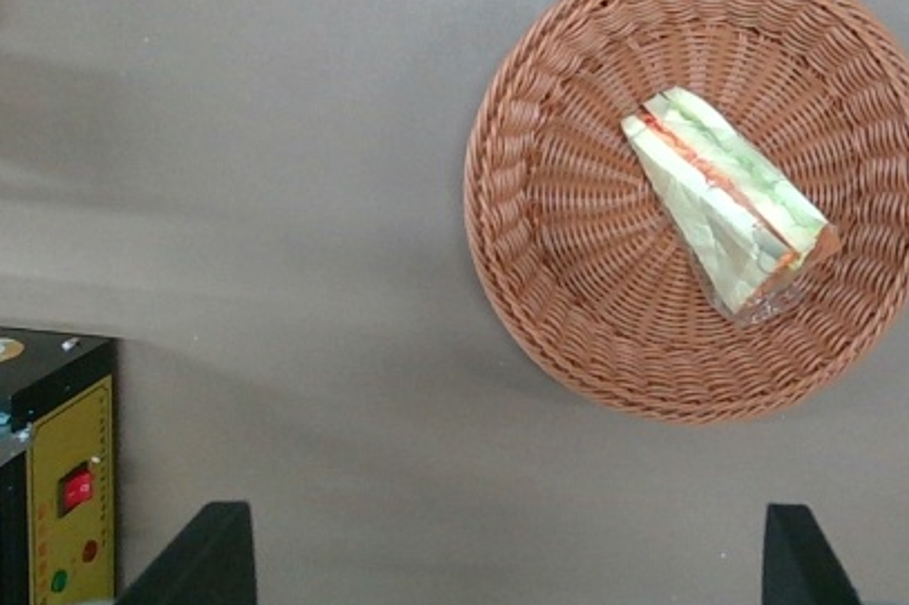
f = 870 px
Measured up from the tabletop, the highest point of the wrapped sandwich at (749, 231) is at 13.5 cm.
